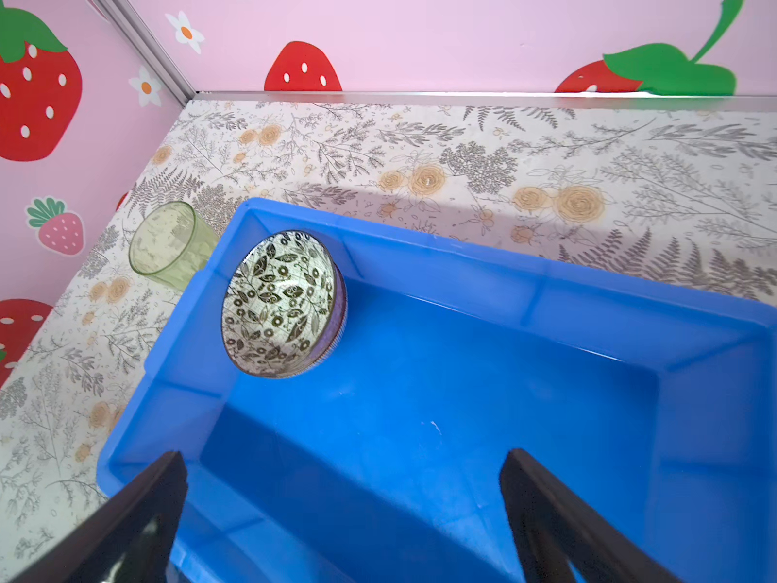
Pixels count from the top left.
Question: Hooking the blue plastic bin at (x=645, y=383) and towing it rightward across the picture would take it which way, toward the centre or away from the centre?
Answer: away from the centre

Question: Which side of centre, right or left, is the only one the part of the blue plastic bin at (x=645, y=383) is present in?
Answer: right

